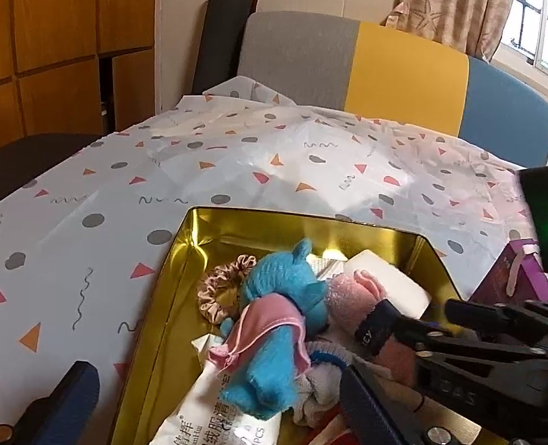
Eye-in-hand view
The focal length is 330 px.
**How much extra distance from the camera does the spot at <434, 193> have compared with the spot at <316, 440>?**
0.502 m.

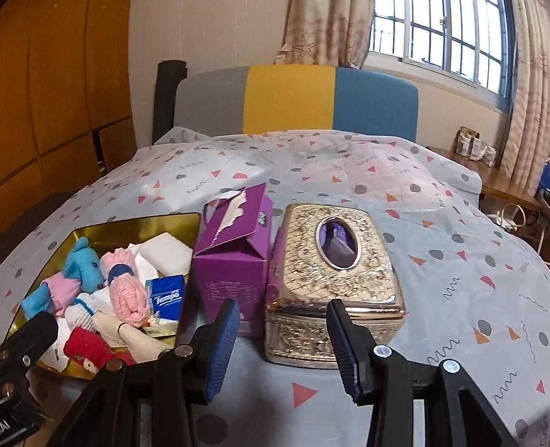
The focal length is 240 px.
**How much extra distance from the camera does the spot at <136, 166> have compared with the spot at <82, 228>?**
0.471 m.

